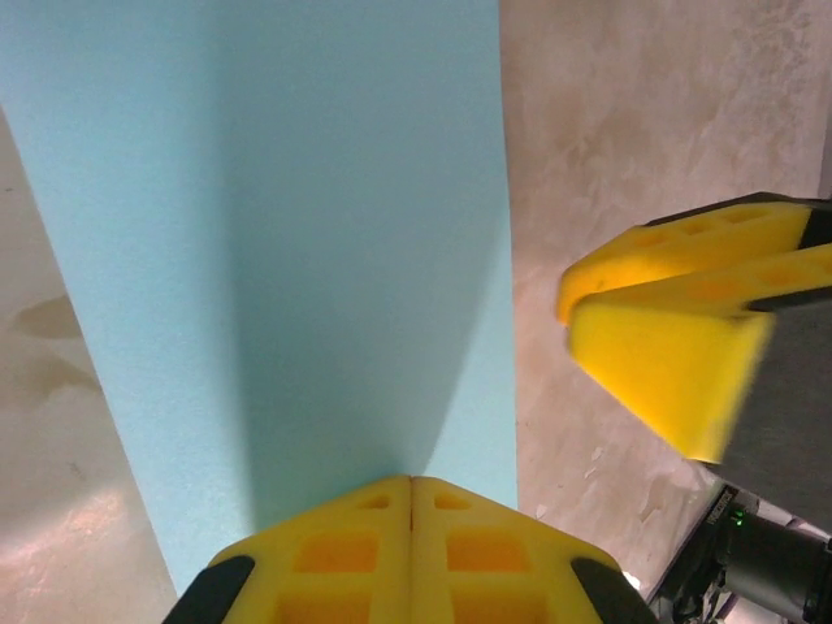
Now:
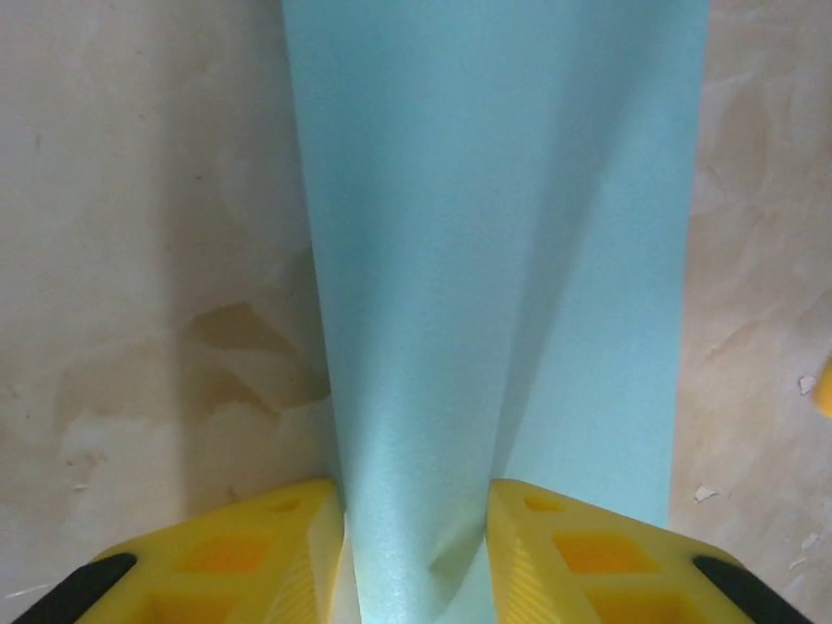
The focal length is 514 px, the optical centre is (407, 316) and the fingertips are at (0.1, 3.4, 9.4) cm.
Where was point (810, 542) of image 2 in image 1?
[597, 454]
